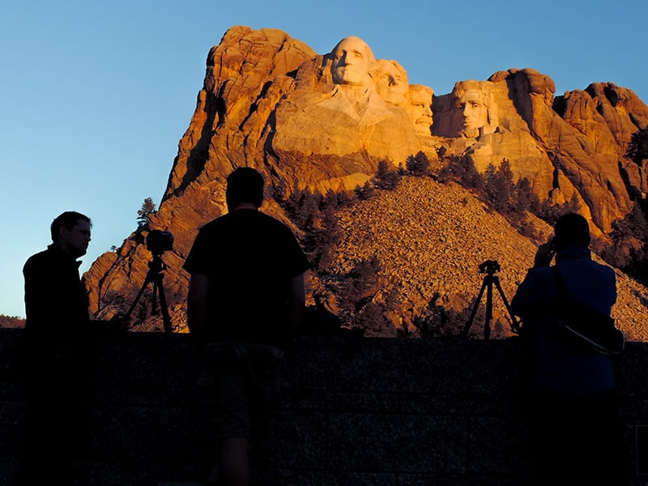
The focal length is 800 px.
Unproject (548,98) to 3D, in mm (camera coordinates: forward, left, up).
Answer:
(49625, -13927, 8958)

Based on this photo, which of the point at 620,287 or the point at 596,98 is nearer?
the point at 620,287

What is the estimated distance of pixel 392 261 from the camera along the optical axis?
1276 inches

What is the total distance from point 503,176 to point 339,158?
10192mm

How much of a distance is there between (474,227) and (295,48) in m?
18.2

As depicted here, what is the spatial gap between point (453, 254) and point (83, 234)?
92.6ft

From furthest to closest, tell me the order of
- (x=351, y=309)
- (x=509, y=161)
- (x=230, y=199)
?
(x=509, y=161)
(x=351, y=309)
(x=230, y=199)

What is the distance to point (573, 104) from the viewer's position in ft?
165

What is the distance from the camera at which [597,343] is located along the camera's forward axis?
446 centimetres

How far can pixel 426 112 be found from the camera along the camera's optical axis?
49375mm

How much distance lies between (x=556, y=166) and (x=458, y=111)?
664 centimetres

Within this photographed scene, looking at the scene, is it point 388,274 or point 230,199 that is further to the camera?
point 388,274

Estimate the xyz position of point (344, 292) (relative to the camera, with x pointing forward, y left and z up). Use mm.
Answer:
(29984, -773, -1835)

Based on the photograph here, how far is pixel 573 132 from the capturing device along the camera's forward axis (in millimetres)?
48250

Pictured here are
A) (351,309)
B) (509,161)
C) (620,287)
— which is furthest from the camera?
(509,161)

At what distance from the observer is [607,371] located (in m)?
4.54

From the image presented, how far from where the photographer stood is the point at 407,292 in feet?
97.7

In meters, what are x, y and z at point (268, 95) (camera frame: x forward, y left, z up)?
(42.81, 2.97, 7.90)

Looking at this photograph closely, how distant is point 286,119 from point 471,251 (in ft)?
39.7

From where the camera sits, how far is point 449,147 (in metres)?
45.7

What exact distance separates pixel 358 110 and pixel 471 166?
7186mm

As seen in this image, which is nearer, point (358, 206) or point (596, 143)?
point (358, 206)

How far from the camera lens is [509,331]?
27469 mm
